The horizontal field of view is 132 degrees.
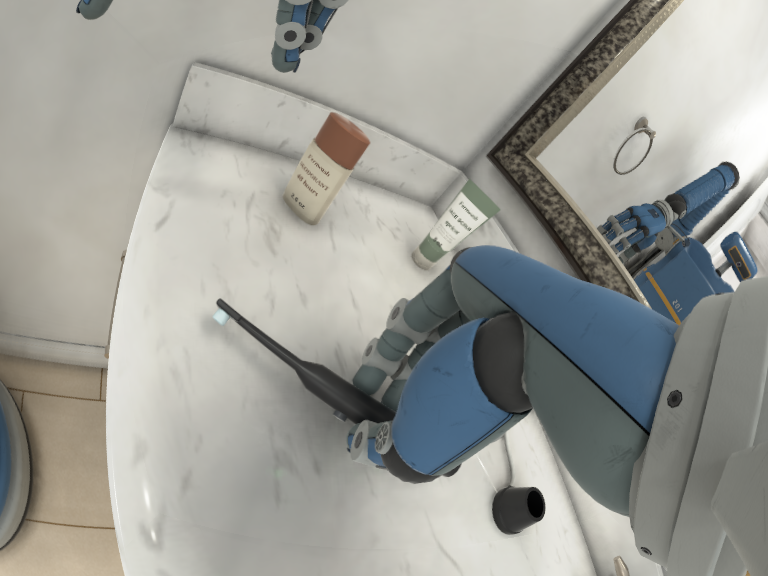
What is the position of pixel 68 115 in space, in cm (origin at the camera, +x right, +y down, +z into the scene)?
(-47.0, -25.7, 28.6)

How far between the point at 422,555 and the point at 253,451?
0.174 m

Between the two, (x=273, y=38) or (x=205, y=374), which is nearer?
(x=205, y=374)

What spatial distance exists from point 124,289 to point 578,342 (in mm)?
309

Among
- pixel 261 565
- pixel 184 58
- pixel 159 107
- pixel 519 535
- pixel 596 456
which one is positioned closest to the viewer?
pixel 596 456

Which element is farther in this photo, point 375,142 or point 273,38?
point 375,142

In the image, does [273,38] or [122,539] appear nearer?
[122,539]

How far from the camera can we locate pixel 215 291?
281 millimetres

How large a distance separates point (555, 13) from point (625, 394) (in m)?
0.639

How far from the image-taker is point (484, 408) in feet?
0.360

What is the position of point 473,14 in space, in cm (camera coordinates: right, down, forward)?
(13.7, -41.9, 37.6)

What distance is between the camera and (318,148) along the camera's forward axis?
1.189 ft

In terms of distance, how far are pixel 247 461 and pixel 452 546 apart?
0.678ft

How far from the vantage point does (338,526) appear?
0.211m

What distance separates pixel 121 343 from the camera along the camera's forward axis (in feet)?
0.651

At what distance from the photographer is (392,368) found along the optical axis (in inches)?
10.25

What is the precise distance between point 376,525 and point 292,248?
30.2cm

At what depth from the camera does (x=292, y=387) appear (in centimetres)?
27.1

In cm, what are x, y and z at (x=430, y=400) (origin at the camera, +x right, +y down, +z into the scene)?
(1.8, 4.3, 12.2)

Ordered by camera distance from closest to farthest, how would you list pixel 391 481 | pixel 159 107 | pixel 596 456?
pixel 596 456, pixel 391 481, pixel 159 107

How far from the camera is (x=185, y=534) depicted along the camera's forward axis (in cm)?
14.8

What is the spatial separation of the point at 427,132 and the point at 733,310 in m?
0.585

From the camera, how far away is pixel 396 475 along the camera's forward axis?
0.146 m
